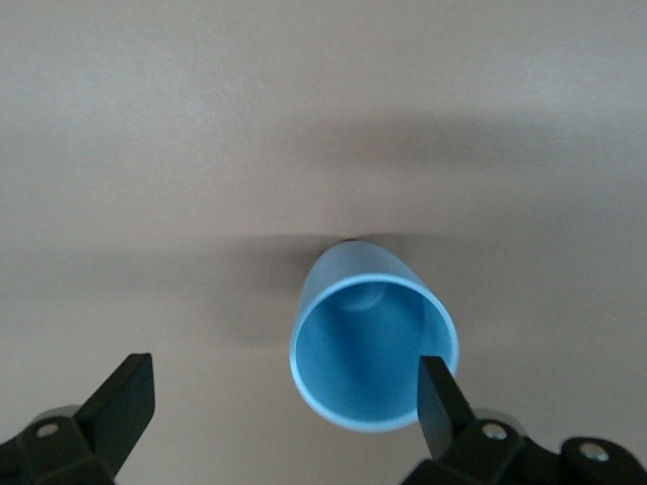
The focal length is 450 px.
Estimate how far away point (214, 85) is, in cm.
27.3
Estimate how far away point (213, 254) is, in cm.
29.5
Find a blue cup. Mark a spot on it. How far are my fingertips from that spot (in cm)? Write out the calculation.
Where the fingertips would meet: pixel (285, 382), depth ~ 16.4 cm
Blue cup: pixel (368, 318), depth ~ 29.0 cm
Forward = object depth - fingertip depth = 29.0 - 16.4 = 12.6 cm
Right of the fingertips ~ 4.6 cm
Down from the fingertips ~ 0.6 cm
Straight-line distance = sqrt(forward**2 + right**2 + down**2) = sqrt(12.6**2 + 4.6**2 + 0.6**2) = 13.4 cm
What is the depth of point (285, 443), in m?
0.32
